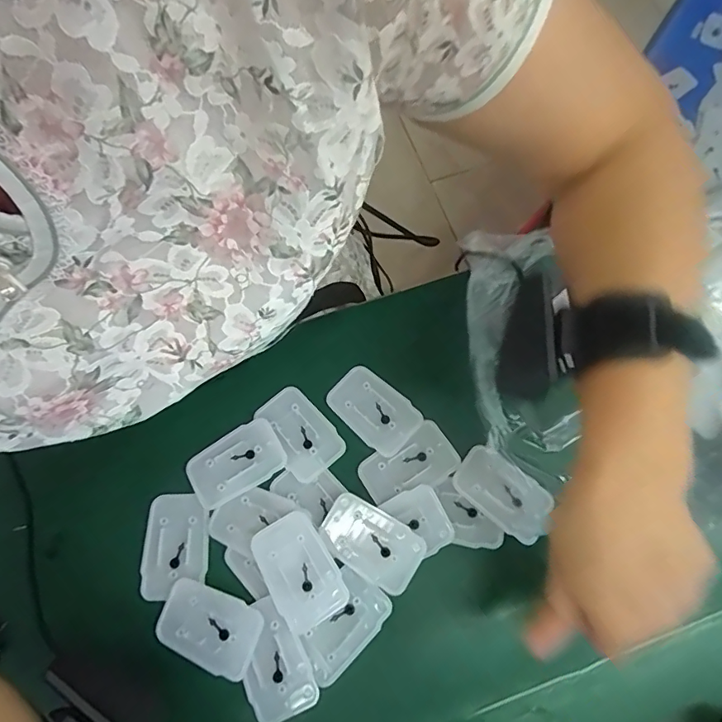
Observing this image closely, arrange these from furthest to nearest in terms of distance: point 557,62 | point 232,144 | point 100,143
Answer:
point 557,62 > point 232,144 > point 100,143

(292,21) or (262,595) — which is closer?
(292,21)

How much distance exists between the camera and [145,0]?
152 millimetres

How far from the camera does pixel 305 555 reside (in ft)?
1.077

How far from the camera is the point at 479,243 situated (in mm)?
373

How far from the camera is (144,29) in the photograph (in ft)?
0.514

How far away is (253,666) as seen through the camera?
12.37 inches

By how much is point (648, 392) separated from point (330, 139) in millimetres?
174

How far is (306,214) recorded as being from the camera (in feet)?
0.676

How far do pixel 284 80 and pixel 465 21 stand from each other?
7.8 cm

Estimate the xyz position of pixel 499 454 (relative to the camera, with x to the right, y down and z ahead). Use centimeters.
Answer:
(10.2, 6.9, 35.7)

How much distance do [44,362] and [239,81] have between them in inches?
5.79

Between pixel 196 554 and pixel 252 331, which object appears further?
pixel 196 554

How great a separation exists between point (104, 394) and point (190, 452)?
174 millimetres

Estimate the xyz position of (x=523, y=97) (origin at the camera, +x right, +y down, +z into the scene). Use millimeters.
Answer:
(83, -135, 247)

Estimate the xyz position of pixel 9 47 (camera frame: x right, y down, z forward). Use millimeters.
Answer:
(-103, -92, 143)

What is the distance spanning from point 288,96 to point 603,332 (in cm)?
17.8

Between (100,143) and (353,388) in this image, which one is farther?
(353,388)

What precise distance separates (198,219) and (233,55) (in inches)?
2.52

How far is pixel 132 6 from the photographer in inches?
5.98

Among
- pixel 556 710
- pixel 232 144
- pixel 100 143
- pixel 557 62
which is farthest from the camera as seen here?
pixel 556 710

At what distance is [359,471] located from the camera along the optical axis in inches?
14.11

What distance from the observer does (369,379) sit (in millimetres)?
380
